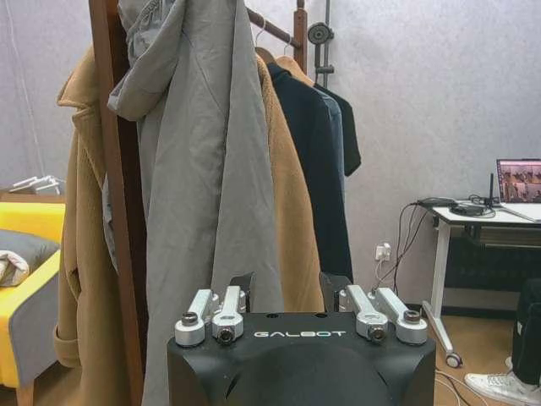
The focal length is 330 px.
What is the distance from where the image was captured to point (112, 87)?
0.496m

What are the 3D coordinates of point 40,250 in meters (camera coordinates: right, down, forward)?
(-1.123, 0.215, 1.601)

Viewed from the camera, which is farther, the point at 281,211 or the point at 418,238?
the point at 418,238

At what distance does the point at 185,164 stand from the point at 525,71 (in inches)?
84.55

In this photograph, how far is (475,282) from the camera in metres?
1.873

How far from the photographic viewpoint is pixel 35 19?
2130mm

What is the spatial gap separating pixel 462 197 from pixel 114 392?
2.003m

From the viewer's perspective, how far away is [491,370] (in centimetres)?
161.4

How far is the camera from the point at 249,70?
380 mm

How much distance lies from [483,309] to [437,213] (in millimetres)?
919

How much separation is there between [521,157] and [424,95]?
2.169ft

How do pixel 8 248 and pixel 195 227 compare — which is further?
pixel 8 248

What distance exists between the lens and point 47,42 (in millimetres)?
2149

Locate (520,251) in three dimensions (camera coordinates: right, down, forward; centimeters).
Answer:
(135.0, 24.7, 180.5)

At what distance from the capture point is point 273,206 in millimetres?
408

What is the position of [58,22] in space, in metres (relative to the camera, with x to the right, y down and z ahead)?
(-1.361, -1.172, 2.113)

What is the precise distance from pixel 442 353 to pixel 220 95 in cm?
179.4

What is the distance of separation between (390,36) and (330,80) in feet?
1.297

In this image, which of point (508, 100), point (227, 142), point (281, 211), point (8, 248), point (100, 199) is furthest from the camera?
point (508, 100)

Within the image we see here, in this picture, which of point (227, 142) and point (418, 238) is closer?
point (227, 142)

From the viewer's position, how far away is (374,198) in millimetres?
2054

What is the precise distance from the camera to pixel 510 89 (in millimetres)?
1835

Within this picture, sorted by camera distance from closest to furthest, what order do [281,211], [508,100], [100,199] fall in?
[281,211] < [100,199] < [508,100]
